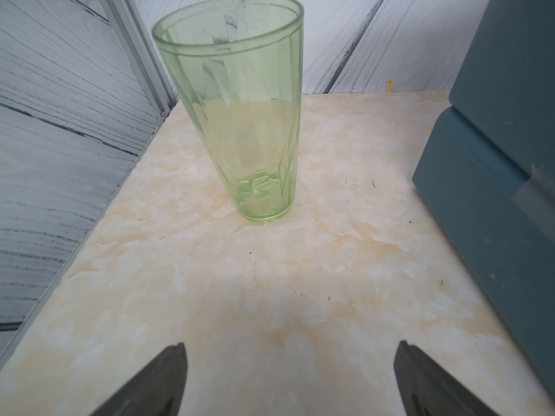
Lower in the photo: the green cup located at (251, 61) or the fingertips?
The fingertips
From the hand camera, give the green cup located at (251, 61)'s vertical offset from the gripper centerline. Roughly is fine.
10 centimetres up
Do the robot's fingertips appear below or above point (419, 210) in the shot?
Below
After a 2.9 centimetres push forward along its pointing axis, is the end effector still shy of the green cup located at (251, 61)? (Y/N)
Y
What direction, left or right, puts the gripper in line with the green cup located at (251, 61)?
Left
